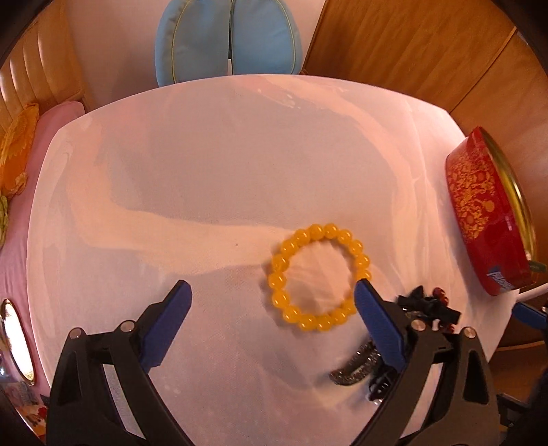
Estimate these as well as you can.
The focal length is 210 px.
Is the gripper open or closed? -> The gripper is open.
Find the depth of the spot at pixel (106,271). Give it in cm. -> 11.3
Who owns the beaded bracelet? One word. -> Unknown
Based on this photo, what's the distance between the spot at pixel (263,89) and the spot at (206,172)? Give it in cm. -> 12.9
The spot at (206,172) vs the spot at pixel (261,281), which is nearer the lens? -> spot at pixel (261,281)
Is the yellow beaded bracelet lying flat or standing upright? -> lying flat
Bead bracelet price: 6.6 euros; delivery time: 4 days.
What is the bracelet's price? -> The bracelet's price is 6.6 euros.
